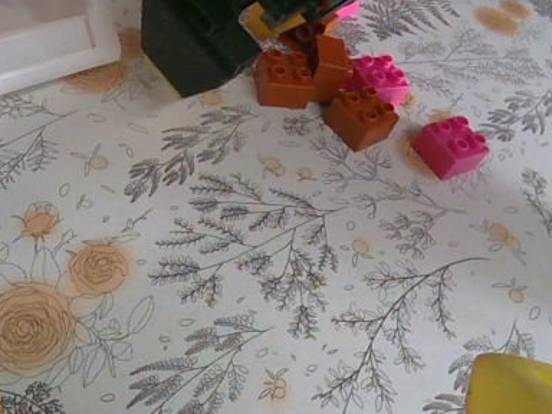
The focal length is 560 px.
Input: If the image is rotated 180 degrees, which side of the pink lego at column 450, row 147 does the orange-brown brick at column 361, row 118 end up on: right or left?
Output: Right
Input: Answer true or false: the orange-brown brick at column 361, row 118 is to the right of the pink lego at column 450, row 147.
Output: False
